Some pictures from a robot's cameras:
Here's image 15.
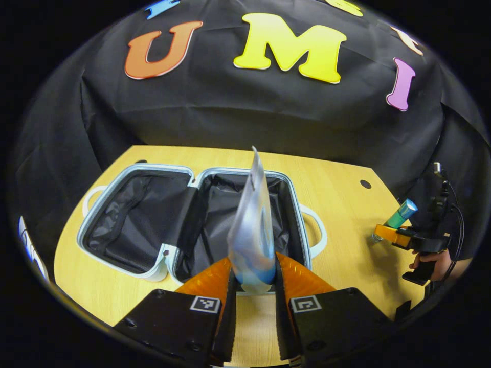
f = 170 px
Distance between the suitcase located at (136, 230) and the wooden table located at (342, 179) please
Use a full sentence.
As the crow flies, the suitcase located at (136, 230) to the wooden table located at (342, 179) is 26 inches.
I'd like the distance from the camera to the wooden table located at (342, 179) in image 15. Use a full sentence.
The range from the camera to the wooden table located at (342, 179) in image 15 is 21 inches.
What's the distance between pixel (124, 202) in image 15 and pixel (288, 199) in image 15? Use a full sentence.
In the real scene, pixel (124, 202) in image 15 and pixel (288, 199) in image 15 are separated by 15 inches, point to point.
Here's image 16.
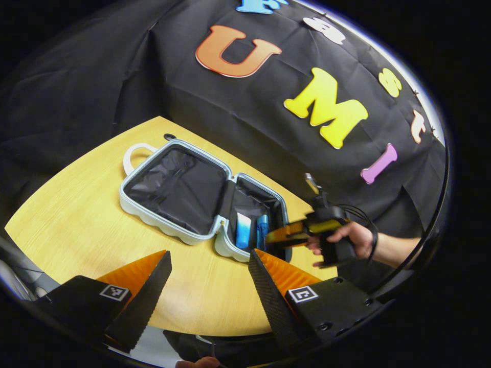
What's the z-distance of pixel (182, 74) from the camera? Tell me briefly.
The image puts pixel (182, 74) at a depth of 19 inches.
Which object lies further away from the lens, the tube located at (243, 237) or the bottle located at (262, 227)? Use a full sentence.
Of the tube located at (243, 237) and the bottle located at (262, 227), the more remote from the camera is the bottle.
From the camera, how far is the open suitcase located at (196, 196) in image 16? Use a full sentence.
The distance between the lens and the open suitcase located at (196, 196) in image 16 is 15 inches.
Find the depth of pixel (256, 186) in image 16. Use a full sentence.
The camera's distance to pixel (256, 186) in image 16 comes out to 22 inches.
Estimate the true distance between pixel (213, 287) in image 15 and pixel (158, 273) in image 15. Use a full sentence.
Going straight from pixel (213, 287) in image 15 to pixel (158, 273) in image 15 covers 7 inches.
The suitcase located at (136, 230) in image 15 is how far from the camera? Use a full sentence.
Along the camera's viewing axis, the suitcase located at (136, 230) in image 15 is 10 inches out.
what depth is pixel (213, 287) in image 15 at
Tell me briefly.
The depth at pixel (213, 287) in image 15 is 3 inches.
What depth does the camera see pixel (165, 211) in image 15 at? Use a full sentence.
The camera is separated from pixel (165, 211) in image 15 by 12 inches.
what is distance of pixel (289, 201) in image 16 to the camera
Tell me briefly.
Pixel (289, 201) in image 16 is at a depth of 31 inches.
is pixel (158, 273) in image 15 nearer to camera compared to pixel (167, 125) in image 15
Yes.
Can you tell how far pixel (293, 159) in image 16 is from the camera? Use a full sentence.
From the lens, pixel (293, 159) in image 16 is about 29 inches away.
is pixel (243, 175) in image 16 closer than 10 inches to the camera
No.
